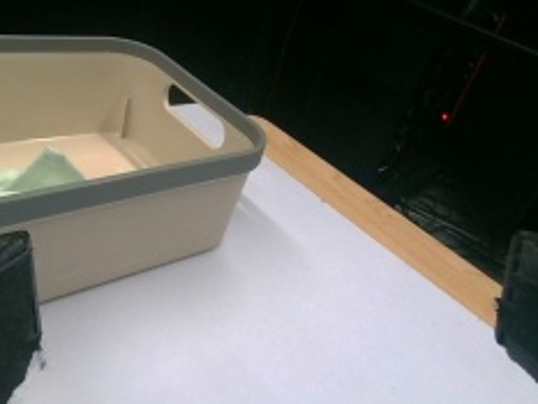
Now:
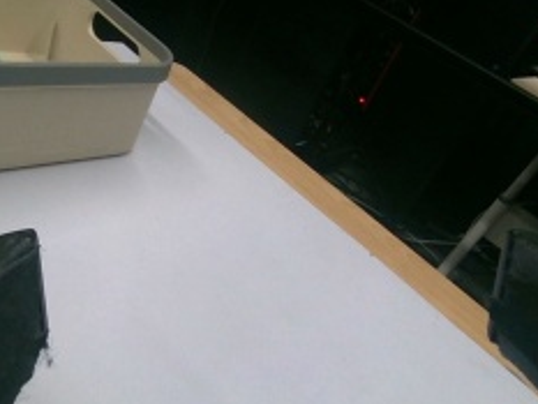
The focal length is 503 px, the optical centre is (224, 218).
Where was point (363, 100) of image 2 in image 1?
[446, 116]
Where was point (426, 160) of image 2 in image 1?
[526, 178]
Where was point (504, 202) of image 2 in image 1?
out of view
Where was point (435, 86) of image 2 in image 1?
[530, 96]
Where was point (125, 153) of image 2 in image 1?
[215, 246]
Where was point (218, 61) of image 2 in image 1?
[289, 93]
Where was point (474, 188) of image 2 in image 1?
out of view
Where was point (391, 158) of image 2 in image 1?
[484, 177]
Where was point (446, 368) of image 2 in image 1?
out of view
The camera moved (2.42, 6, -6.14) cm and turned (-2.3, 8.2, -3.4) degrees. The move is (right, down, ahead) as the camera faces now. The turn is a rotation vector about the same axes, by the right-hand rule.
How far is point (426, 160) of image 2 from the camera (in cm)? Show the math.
Same point in image 1: (526, 178)
Lens distortion: small
With the camera's turn undone = (526, 178) rotated by (2.3, -8.2, 3.4) degrees = (438, 176)
Shift in y = 176 − 160 = 16 px
Pixels from centre = 176 − 218 = -42 px
Depth = (focal length × move down − pixels from centre × move ahead) ÷ shift = (503 × 6 − (-42) × (-6.14)) ÷ 16 = (3018 − 257.88) ÷ 16 = 2760.12 ÷ 16 = 172.5 cm
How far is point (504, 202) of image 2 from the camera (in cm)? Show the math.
Same point in image 1: out of view, so can't triangulate
Depth ≈ 153.7 cm
